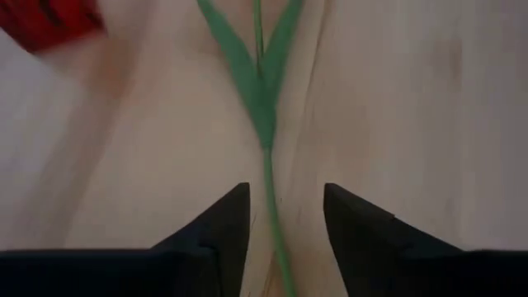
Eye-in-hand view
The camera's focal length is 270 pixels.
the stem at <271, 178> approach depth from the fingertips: 0.047 meters
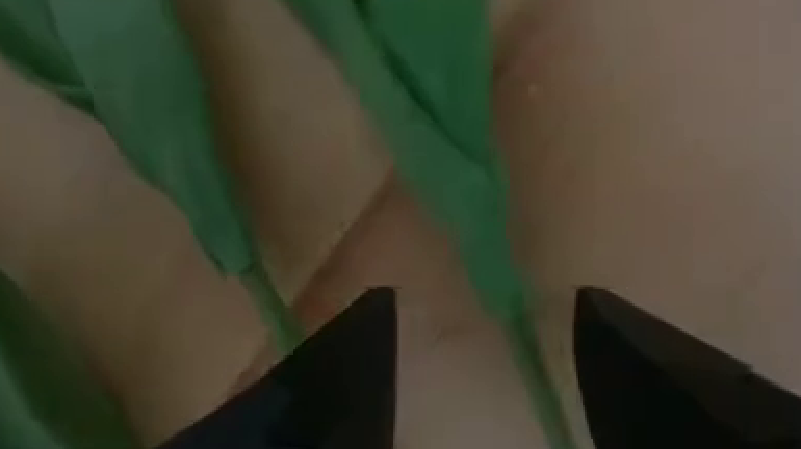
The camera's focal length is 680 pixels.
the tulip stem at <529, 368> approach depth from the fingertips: 0.010 meters
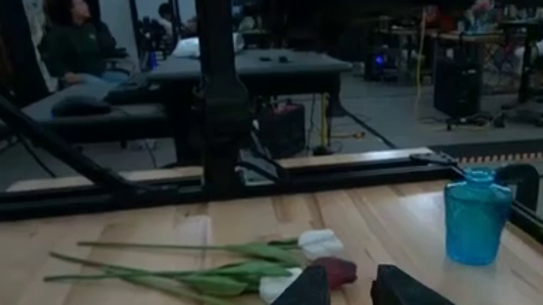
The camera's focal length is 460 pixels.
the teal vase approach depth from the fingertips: 0.340 meters
